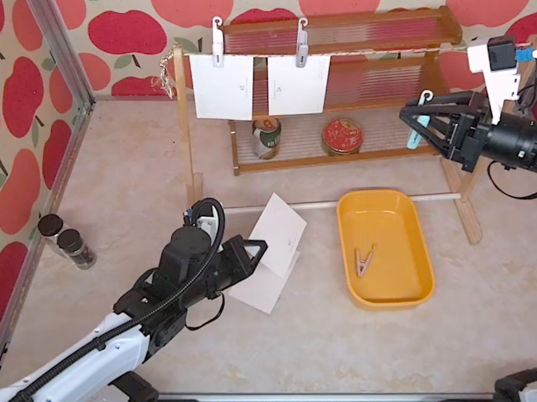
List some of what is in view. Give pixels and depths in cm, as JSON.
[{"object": "pink clothespin", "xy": [360, 267], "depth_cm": 91.5}, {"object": "yellow plastic tray", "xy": [386, 257], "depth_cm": 93.3}, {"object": "red lid tin", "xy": [341, 136], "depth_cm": 110.2}]
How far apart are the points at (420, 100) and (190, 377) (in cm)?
61.9
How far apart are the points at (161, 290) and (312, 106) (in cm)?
37.6
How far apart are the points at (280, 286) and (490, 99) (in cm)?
56.4
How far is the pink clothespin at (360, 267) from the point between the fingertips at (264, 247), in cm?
21.7
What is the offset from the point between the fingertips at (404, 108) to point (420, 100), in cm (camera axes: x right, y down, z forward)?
1.6, -0.9, -0.9
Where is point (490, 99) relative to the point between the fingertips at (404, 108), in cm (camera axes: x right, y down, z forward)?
7.4, -0.4, -7.6
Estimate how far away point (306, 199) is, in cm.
103.0
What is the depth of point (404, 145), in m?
1.137
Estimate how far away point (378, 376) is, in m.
0.806
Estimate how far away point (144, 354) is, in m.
0.582
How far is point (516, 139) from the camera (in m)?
0.513
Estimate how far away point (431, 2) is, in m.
1.073
